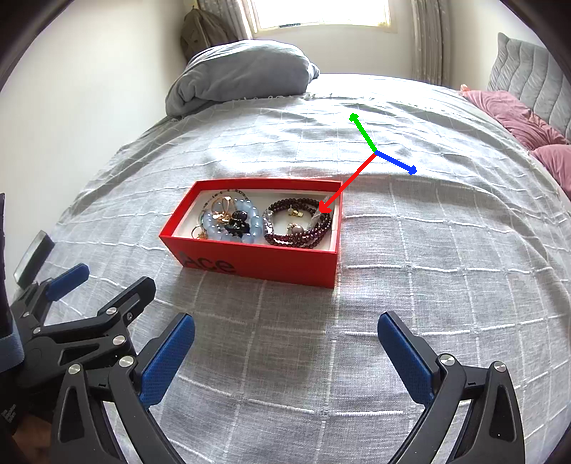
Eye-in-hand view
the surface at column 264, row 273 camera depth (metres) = 0.206
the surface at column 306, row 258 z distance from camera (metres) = 0.172
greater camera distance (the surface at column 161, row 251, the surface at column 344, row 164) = surface at column 344, row 164
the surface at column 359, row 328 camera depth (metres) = 0.174
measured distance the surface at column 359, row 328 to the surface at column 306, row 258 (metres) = 0.076
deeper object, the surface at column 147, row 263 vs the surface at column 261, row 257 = surface at column 147, row 263
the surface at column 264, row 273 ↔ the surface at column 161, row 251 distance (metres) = 0.163
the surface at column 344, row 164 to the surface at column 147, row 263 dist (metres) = 0.327
